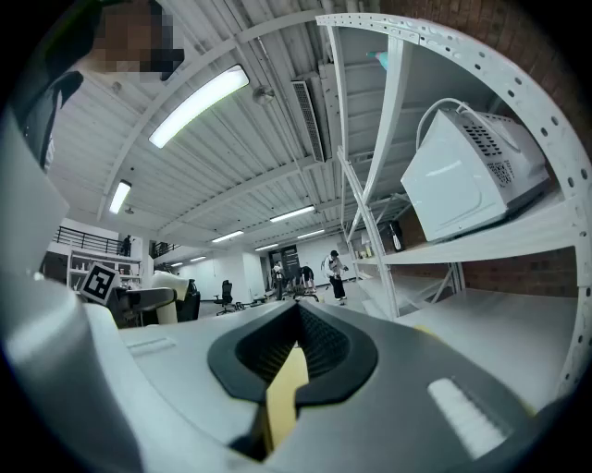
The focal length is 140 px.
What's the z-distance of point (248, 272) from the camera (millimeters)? around 4499 millimeters
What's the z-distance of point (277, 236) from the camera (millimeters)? around 4808 millimeters
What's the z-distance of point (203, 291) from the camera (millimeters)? around 4376 millimeters
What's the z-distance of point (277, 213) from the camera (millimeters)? around 3971 millimeters
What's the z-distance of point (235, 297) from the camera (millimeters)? around 4269 millimeters
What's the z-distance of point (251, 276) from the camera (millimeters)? around 4522 millimeters
